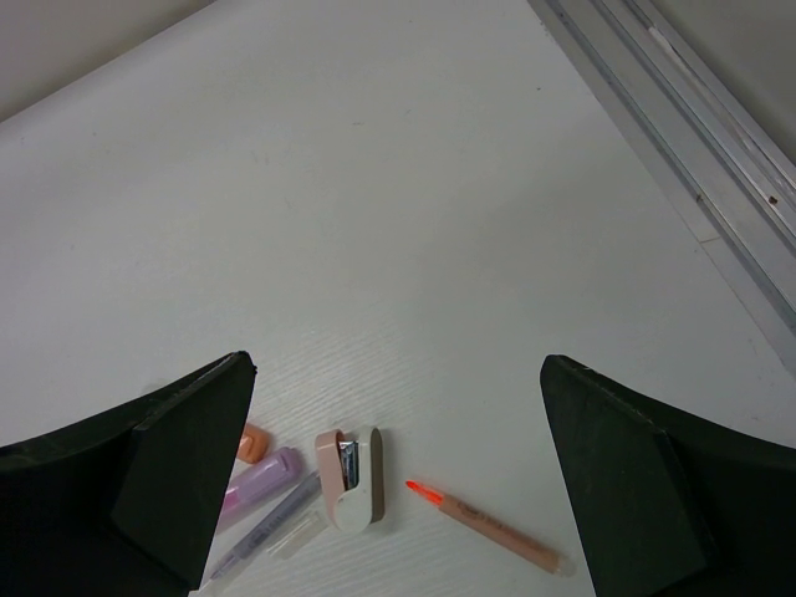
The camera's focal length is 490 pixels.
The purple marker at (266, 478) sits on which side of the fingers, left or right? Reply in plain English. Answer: From what I can see, left.
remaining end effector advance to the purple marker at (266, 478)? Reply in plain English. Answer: Looks like 1.7 inches.
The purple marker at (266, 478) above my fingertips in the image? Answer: No.
